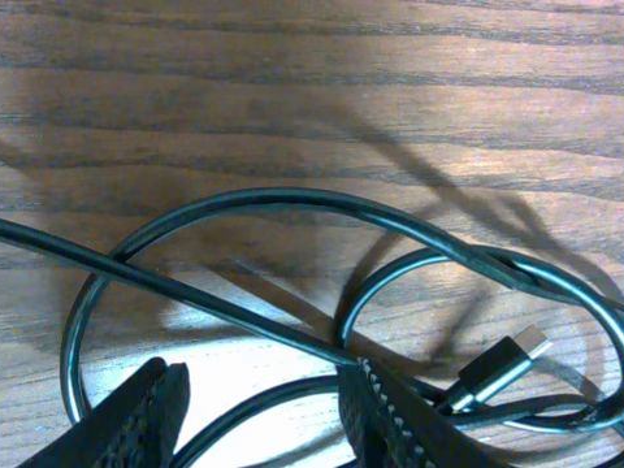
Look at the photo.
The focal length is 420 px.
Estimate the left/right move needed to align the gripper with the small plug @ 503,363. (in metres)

0.068 metres right

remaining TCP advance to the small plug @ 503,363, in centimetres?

2.0 centimetres

